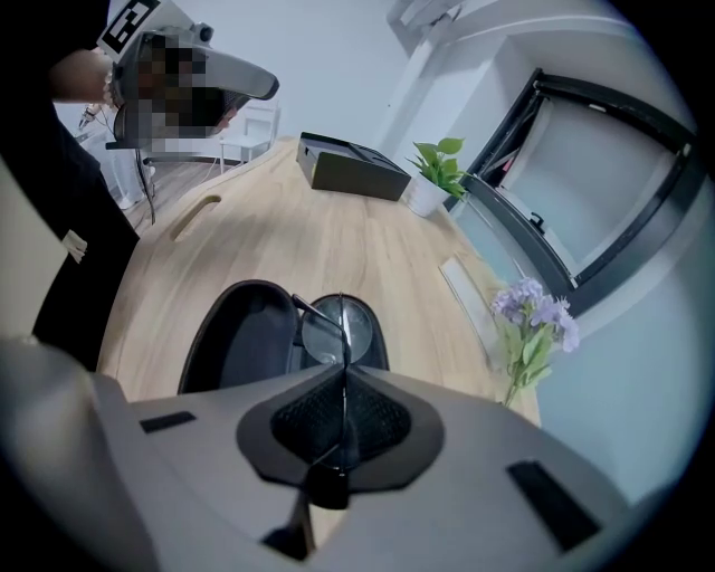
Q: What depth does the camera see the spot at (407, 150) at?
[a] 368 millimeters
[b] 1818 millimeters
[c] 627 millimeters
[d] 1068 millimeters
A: [d]
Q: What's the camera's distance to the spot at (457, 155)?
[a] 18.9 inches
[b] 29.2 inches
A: [b]
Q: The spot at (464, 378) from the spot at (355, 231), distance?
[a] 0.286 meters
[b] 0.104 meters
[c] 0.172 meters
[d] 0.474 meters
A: [a]
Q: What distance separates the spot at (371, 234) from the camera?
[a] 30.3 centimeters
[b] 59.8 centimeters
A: [a]
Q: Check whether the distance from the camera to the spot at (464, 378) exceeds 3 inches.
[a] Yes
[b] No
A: [a]
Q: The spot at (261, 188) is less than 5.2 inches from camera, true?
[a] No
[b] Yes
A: [a]
